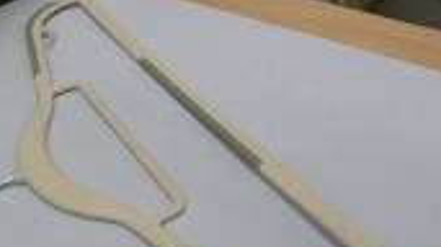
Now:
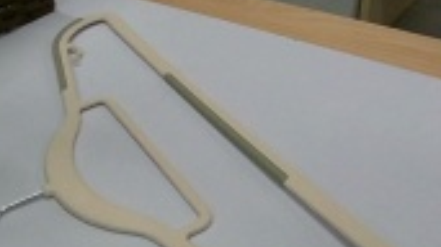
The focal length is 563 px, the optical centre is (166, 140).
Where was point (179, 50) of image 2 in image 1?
[154, 34]
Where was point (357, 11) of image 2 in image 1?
out of view
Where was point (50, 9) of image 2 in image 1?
out of view
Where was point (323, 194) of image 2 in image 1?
[297, 179]
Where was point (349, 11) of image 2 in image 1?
out of view
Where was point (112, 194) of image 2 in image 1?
[85, 180]
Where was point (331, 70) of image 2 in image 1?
[306, 55]
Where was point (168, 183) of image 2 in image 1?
[143, 170]
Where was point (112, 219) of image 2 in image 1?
[85, 206]
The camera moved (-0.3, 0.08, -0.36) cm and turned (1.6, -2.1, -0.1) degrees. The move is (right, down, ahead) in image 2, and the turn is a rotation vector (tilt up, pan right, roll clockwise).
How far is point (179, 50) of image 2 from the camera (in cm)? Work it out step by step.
Match in image 1: (154, 34)
Lens distortion: small
Without the rotation = (154, 34) rotated by (-1.6, 2.1, 0.1) degrees = (175, 50)
Disparity in x = 175 − 179 = -4 px, too small to triangulate
Estimated depth ≈ 46.8 cm
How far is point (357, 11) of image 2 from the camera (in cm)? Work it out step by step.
Match in image 1: out of view, so can't triangulate
Estimated depth ≈ 153.9 cm
